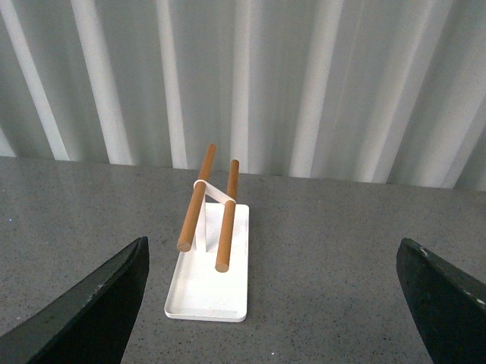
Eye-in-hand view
Would you need to slide right to line up with the tray at 209,291?
Answer: nope
Estimate depth: the tray at 209,291. I need it in centimeters. Just the number.
Answer: 42.2
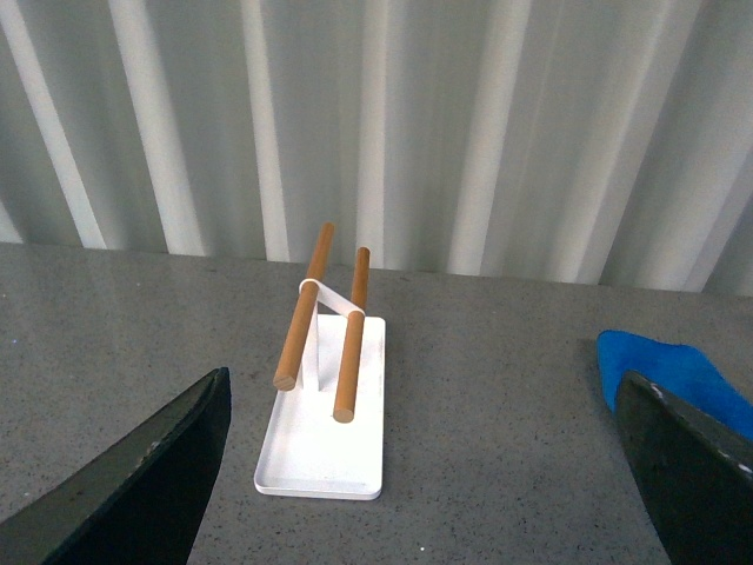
Would you need to slide right to line up with the tray at 318,465?
Answer: nope
Estimate depth: the tray at 318,465. I need it in centimeters. Just the number.
Answer: 41.0
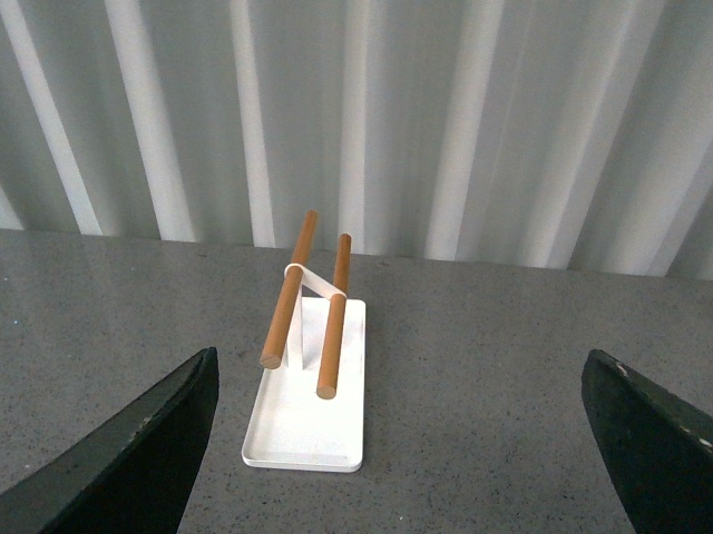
Would you need to slide right to line up with the tray at 306,417?
Answer: nope
Estimate depth: the tray at 306,417. I need it in centimeters. Just the number.
Answer: 43.2
